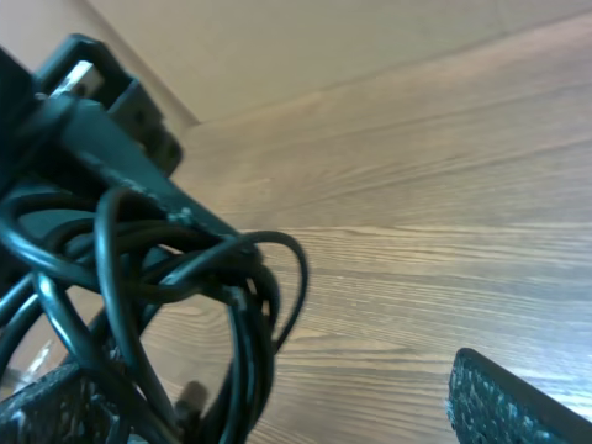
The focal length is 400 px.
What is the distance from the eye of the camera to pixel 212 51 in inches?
36.35

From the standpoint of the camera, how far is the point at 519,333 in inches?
15.34

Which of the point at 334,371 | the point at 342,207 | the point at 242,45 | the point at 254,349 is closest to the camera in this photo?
the point at 254,349

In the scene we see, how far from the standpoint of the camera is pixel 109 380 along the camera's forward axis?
0.089 metres

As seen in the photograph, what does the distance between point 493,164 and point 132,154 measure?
1.643 ft

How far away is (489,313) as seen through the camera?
16.39 inches

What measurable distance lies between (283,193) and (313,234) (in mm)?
144

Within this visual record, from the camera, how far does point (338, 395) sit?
0.457m

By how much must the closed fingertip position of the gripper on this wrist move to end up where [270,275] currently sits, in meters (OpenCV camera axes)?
(-0.008, -0.015, 0.048)

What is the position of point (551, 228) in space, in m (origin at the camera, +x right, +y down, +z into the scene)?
(0.277, 0.007, 0.431)

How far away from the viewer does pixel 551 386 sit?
13.84 inches

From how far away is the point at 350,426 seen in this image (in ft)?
1.407

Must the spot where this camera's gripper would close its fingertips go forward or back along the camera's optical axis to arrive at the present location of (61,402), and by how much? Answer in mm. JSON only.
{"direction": "back", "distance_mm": 24}

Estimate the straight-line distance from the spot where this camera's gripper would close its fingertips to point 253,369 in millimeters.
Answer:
50

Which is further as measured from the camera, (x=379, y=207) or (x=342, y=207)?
(x=342, y=207)

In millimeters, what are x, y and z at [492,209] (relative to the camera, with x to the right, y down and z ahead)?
(239, -16, 485)

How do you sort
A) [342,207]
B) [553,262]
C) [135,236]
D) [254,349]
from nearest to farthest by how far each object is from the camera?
[135,236], [254,349], [553,262], [342,207]

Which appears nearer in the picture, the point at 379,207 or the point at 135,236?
the point at 135,236

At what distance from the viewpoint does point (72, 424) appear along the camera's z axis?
77 millimetres

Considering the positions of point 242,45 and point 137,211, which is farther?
point 242,45

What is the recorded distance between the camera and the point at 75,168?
138mm

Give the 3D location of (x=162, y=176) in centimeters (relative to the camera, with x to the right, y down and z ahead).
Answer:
(-4.5, -1.5, 13.3)

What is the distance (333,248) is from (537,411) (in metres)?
0.529

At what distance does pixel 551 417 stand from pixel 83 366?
0.085m

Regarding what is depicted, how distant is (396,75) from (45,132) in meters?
0.730

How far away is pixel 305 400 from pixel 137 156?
419mm

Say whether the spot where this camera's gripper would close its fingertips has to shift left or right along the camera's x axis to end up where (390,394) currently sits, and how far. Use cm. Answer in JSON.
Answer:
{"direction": "right", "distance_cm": 10.1}
